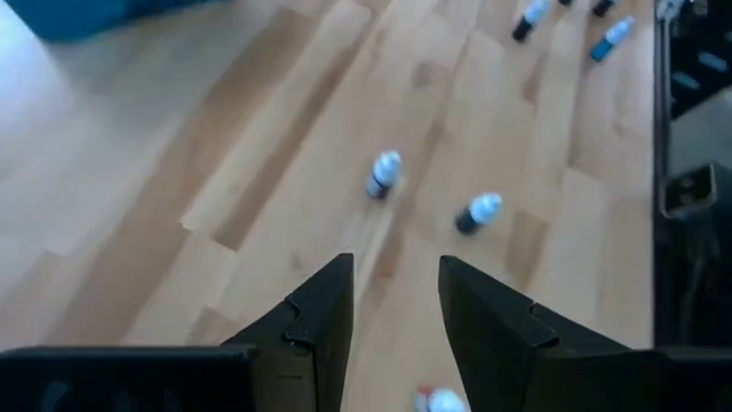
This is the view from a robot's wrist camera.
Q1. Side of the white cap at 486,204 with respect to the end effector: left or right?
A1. right

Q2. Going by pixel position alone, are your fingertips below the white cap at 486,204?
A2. yes

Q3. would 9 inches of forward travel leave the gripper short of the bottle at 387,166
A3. no

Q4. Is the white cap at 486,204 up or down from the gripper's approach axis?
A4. down

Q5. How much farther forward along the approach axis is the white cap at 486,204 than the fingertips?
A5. 15.7 centimetres

